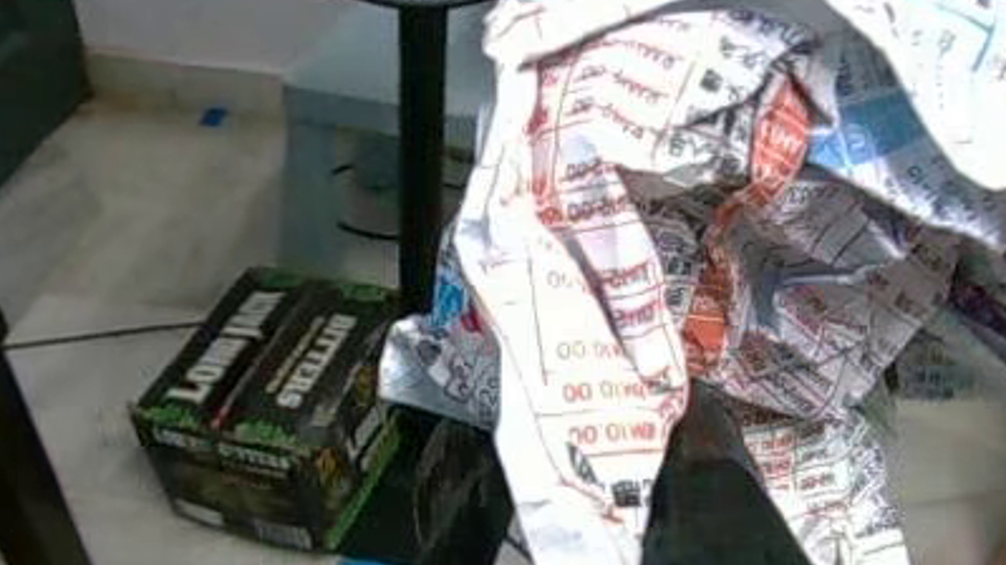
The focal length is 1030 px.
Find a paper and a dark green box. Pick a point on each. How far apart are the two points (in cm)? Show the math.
Paper: pixel (772, 145), depth: about 8.7 cm
Dark green box: pixel (268, 427), depth: about 90.1 cm
Offset in the image plane: about 23.9 cm
Depth offset = 90.1 - 8.7 = 81.4 cm
Straight-line distance = sqrt(offset in the image plane^2 + depth offset^2) = sqrt(23.9^2 + 81.4^2) = 84.8 cm
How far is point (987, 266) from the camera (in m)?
0.096
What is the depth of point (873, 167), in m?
0.087
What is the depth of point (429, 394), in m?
0.087
